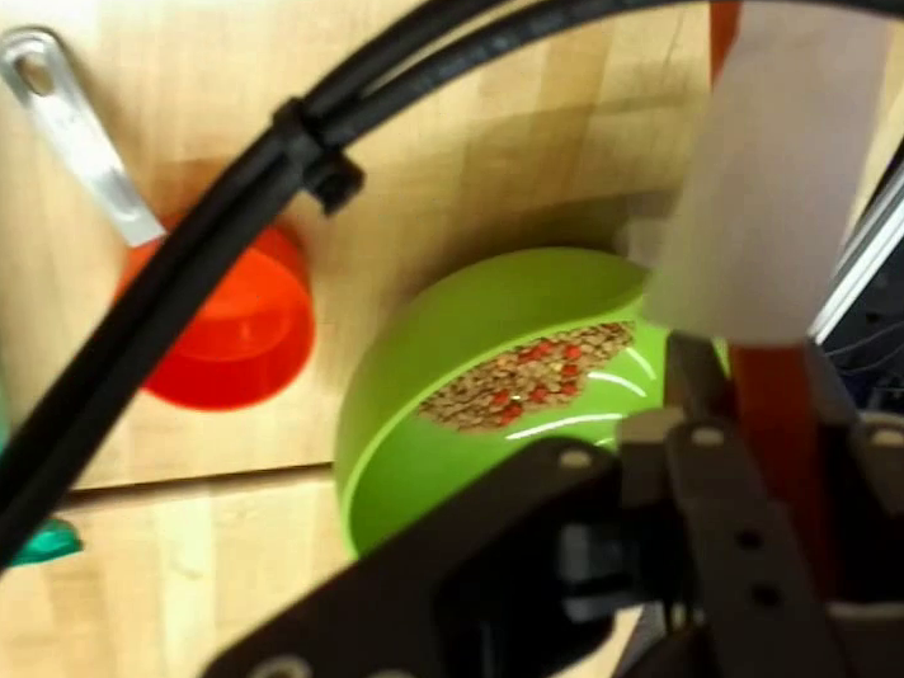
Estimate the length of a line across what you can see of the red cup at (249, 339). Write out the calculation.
True span ≈ 7.2 cm
Opposite edges: (198, 409), (304, 265)
Apparent span = √((304 − 198)² + (409 − 265)²) = 179 px
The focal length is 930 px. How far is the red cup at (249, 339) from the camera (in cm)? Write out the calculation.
Depth = focal length × true span ÷ apparent span = 930 × 7.2 ÷ 179 = 37.4 cm
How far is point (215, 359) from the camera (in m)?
0.379
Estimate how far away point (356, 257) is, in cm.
39.9
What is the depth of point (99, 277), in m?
0.363
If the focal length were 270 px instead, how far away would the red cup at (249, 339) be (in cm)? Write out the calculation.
Depth = focal length × true span ÷ apparent span = 270 × 7.2 ÷ 179 = 10.9 cm
